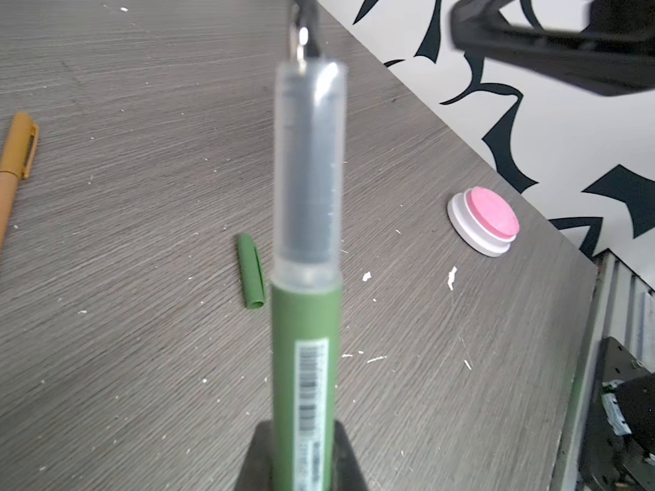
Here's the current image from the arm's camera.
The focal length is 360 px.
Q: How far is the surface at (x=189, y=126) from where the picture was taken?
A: 0.338 m
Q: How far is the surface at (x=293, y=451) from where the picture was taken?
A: 0.063 m
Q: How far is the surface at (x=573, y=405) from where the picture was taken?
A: 0.376 m
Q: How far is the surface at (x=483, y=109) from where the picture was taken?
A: 0.645 m
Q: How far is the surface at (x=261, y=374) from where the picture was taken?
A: 0.244 m
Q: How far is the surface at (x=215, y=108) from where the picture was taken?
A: 0.371 m
